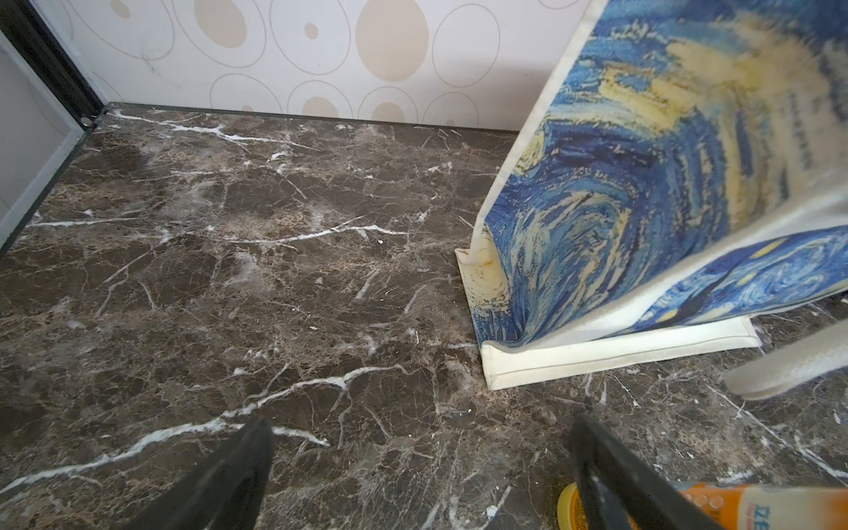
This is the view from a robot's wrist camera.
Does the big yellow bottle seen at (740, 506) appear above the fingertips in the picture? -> No.
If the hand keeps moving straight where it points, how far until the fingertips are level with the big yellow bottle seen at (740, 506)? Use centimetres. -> 0.8 centimetres in the pointing direction.
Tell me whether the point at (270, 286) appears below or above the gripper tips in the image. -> The point at (270, 286) appears above the gripper tips in the image.
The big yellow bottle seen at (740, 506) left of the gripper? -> no
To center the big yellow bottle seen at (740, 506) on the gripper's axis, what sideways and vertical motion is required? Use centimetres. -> Move 13.9 centimetres right and 5.8 centimetres down.
